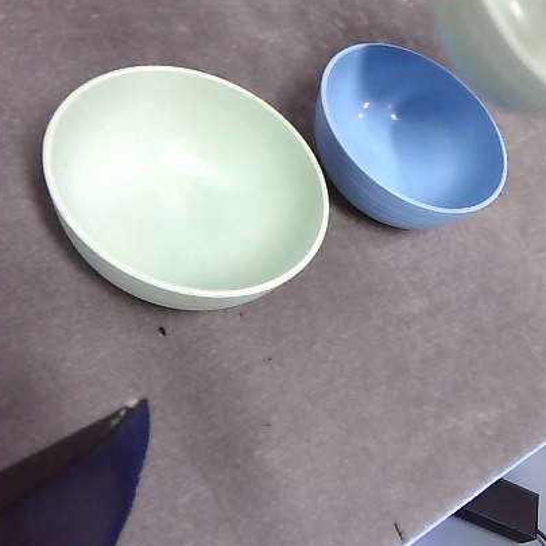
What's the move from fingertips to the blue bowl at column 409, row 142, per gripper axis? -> 1.5 inches to the right, 0.7 inches up and 14.3 inches forward
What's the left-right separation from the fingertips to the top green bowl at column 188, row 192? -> 3.9 inches to the left
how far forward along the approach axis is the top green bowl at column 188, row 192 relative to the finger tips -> 9.8 inches
